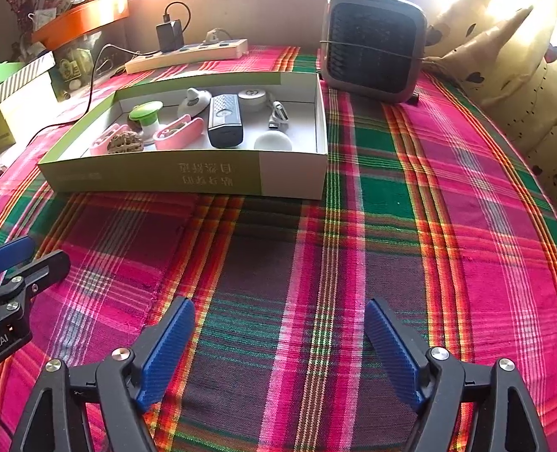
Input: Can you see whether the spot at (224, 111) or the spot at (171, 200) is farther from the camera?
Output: The spot at (224, 111)
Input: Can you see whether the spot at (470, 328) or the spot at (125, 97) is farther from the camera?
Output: The spot at (125, 97)
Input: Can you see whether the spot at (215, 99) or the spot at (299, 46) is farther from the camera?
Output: The spot at (299, 46)
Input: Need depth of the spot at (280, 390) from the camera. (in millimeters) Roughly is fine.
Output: Roughly 96 millimeters
